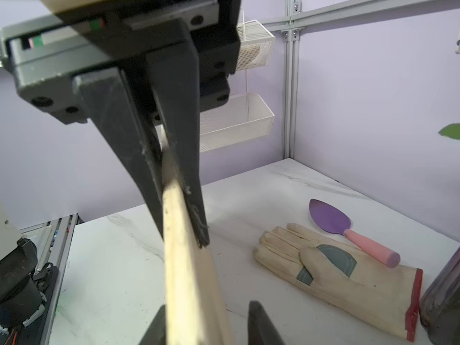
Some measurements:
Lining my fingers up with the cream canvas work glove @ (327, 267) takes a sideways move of 20.0 centimetres right.
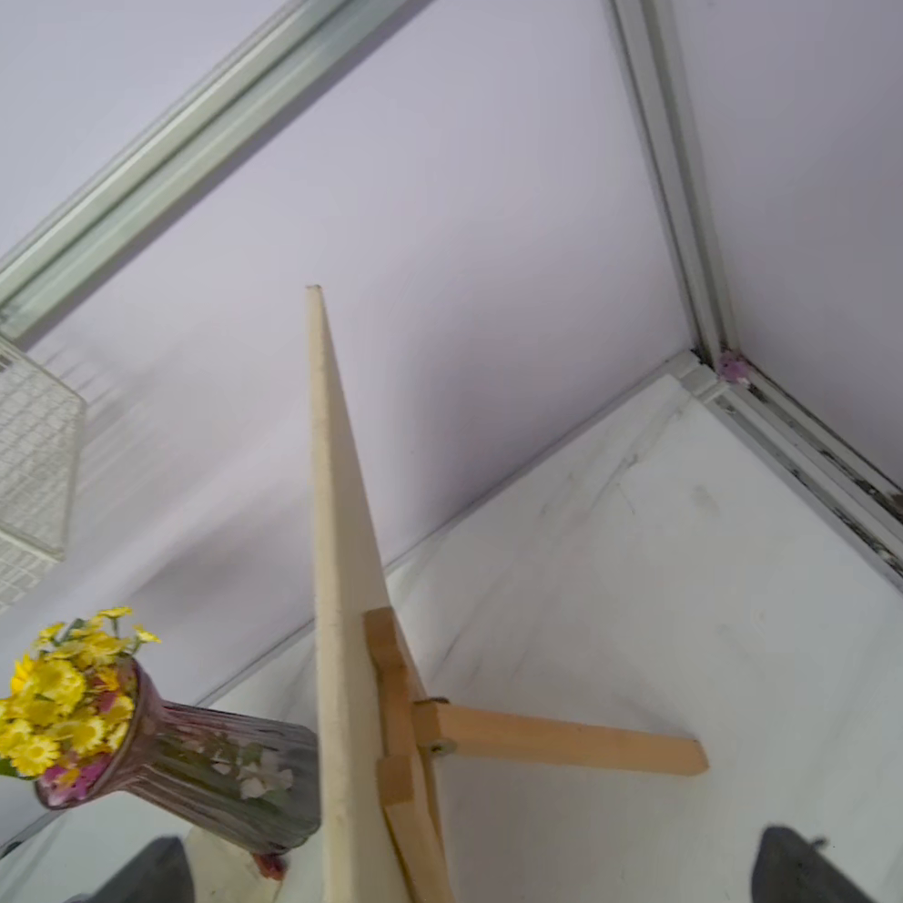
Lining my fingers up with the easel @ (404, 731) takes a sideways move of 2.8 centimetres left.
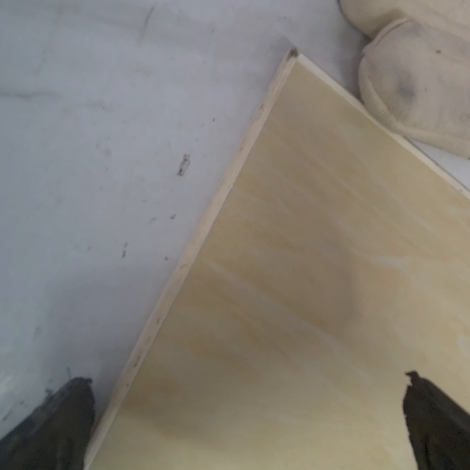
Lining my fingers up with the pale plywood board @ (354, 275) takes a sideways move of 3.8 centimetres right.
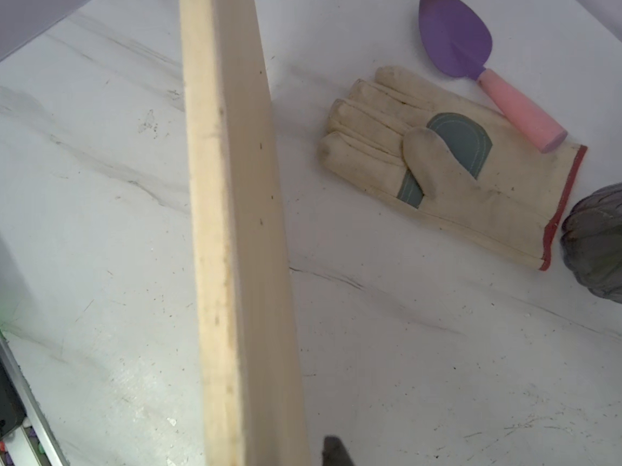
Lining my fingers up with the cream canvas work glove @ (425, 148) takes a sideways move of 14.6 centimetres right.
